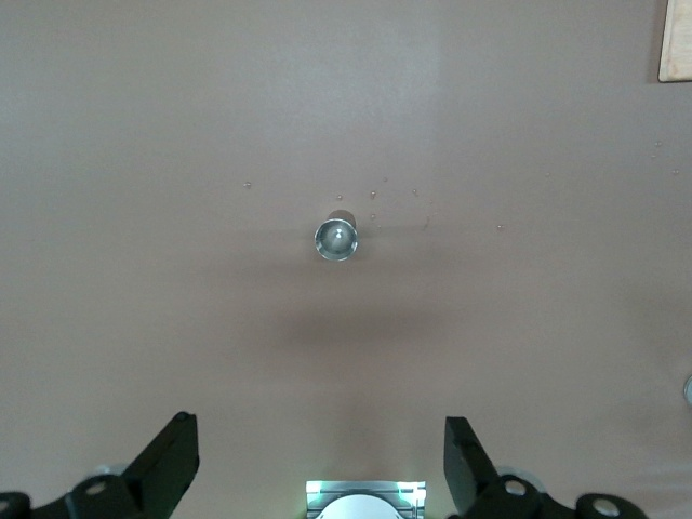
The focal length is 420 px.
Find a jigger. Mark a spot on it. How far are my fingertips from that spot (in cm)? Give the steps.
Where the fingertips would meet: pixel (323, 422), depth: about 16.4 cm
Jigger: pixel (335, 237), depth: about 54.9 cm
Ahead = object depth - fingertip depth = 54.9 - 16.4 = 38.5 cm
Right of the fingertips: about -0.8 cm
Down from the fingertips: about -9.7 cm
Straight-line distance = sqrt(ahead^2 + right^2 + down^2) = sqrt(38.5^2 + (-0.8)^2 + (-9.7)^2) = 39.7 cm
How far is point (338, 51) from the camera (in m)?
0.523
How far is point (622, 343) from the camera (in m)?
0.630
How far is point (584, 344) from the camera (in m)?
0.631
